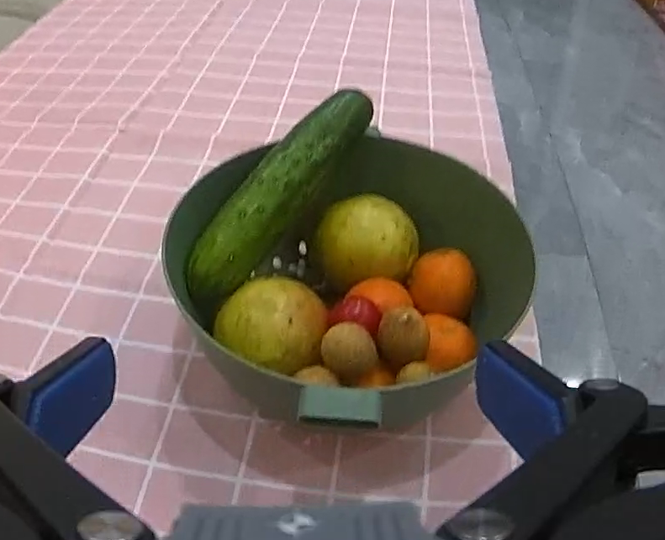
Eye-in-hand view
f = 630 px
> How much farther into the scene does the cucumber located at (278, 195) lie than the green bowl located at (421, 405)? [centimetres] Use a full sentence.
Behind the green bowl located at (421, 405), at a greater camera distance, sits the cucumber located at (278, 195), by 5.5cm.
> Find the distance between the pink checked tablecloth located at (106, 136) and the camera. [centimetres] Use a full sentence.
From where the picture was taken, the pink checked tablecloth located at (106, 136) is about 52.4cm away.
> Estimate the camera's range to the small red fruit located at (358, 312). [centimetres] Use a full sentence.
Measured from the camera, the small red fruit located at (358, 312) is 31.8cm away.
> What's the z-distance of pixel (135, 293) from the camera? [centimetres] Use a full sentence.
The distance from the camera to pixel (135, 293) is 39.4cm.
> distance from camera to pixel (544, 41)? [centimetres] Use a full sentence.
The distance from the camera to pixel (544, 41) is 168.7cm.
